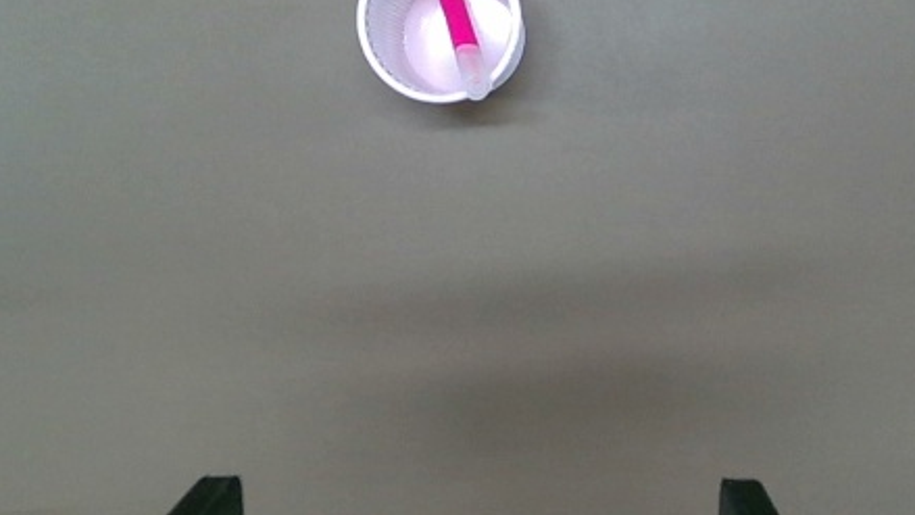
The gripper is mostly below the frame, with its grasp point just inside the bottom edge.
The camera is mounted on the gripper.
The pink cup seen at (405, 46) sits 392 millimeters from the gripper's fingertips.
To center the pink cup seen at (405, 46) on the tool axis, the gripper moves 74 millimeters to the left and 124 millimeters up.
